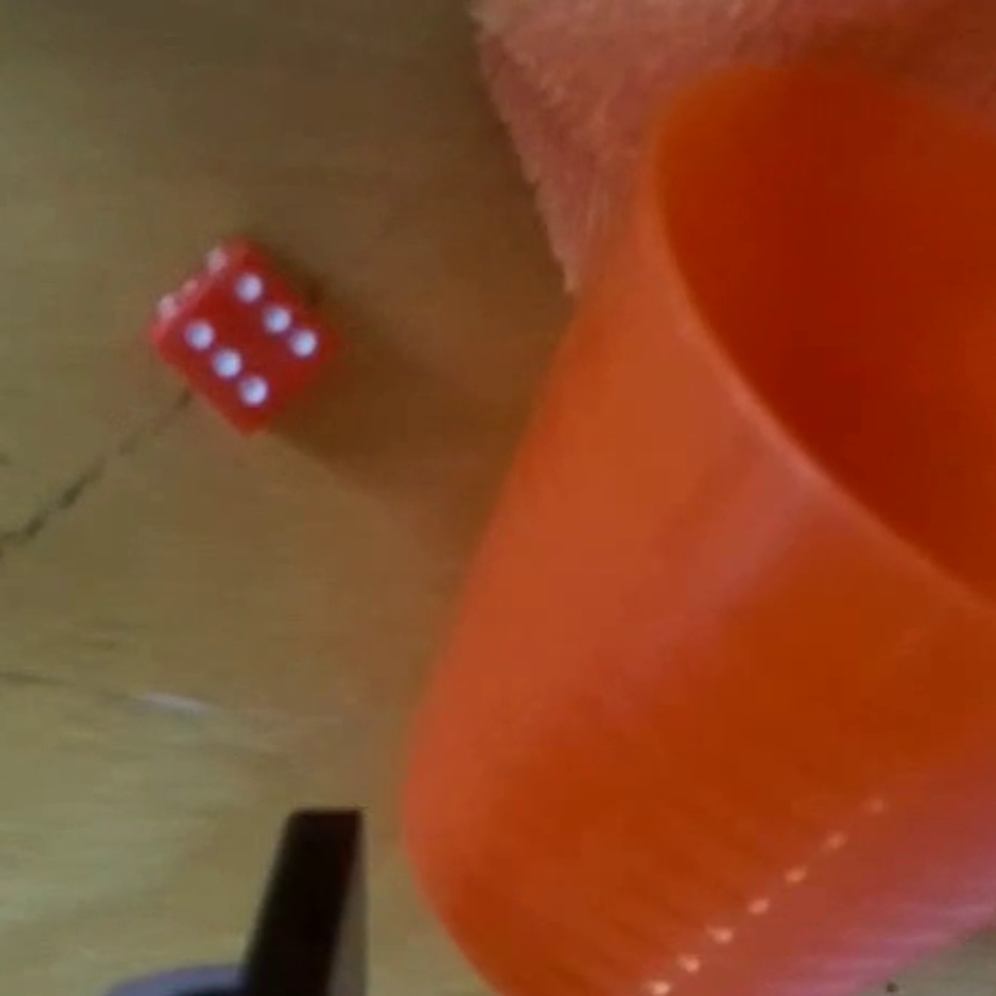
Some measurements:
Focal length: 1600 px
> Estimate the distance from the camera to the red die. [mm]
approx. 169 mm
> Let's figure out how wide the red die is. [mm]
approx. 17 mm
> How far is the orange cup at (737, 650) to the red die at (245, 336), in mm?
approx. 73 mm
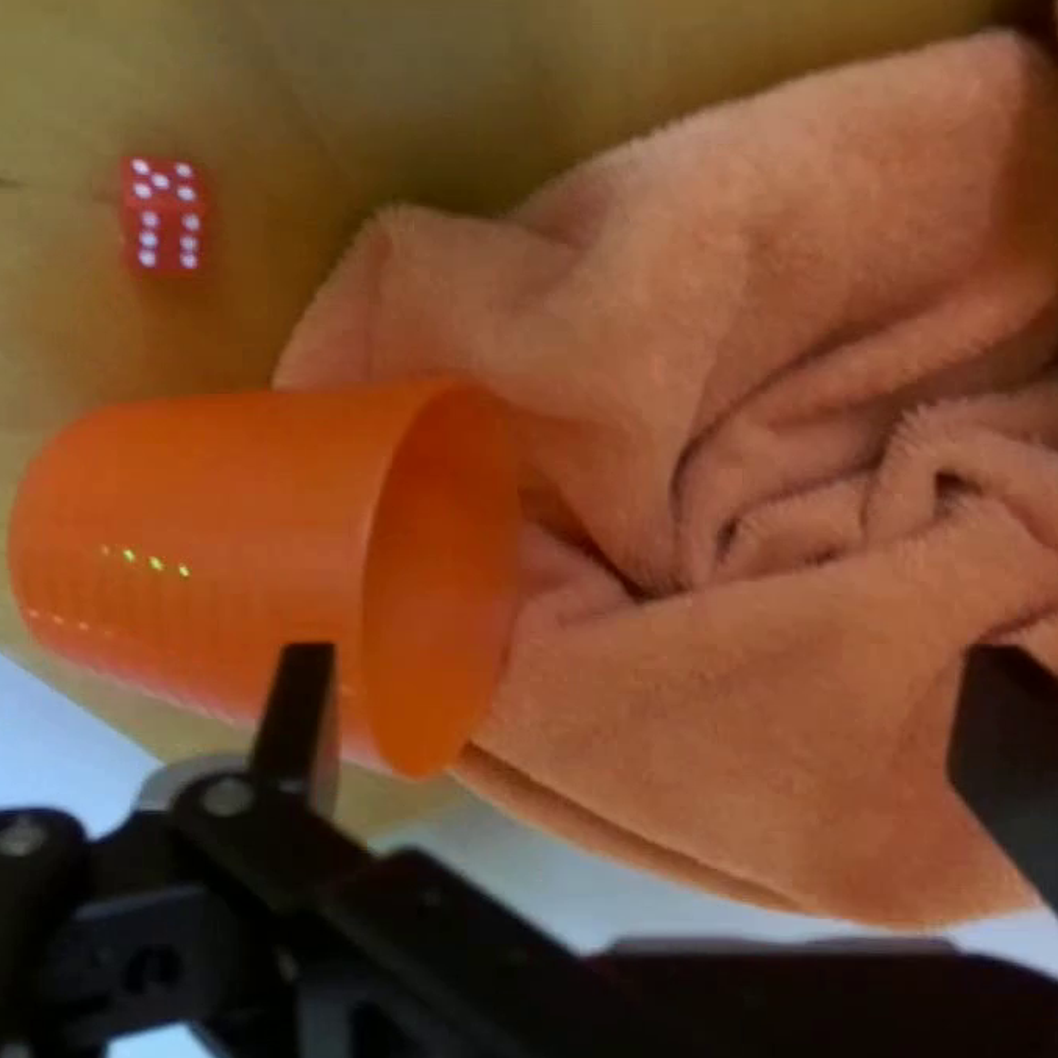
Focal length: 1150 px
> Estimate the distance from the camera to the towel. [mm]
approx. 234 mm
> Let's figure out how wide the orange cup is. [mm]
approx. 62 mm
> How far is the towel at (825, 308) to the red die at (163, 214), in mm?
approx. 132 mm
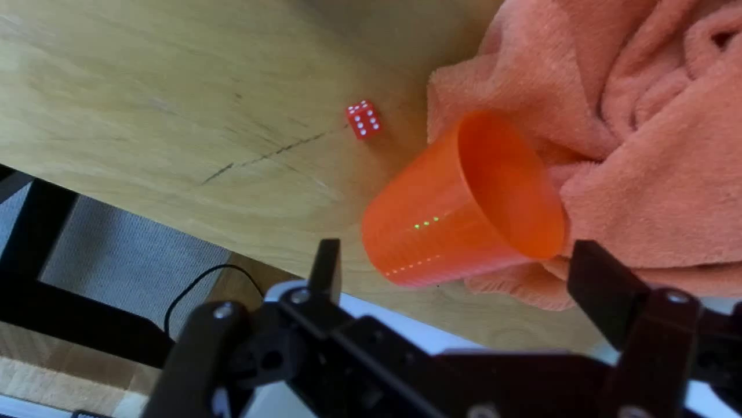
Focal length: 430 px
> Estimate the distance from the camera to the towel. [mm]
approx. 193 mm
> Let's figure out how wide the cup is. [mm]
approx. 68 mm
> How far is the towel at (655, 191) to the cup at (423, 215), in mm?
approx. 106 mm
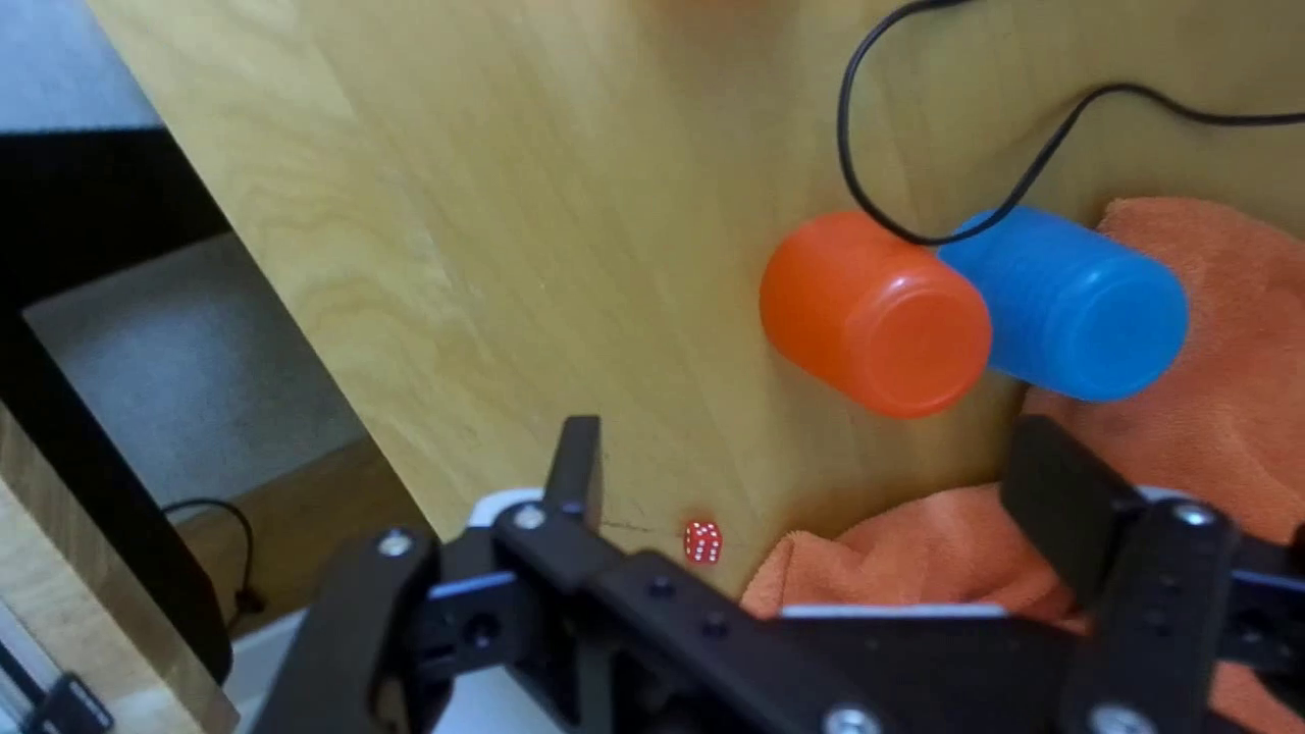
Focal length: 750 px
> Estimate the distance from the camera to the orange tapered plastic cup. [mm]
approx. 265 mm
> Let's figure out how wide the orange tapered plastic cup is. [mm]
approx. 62 mm
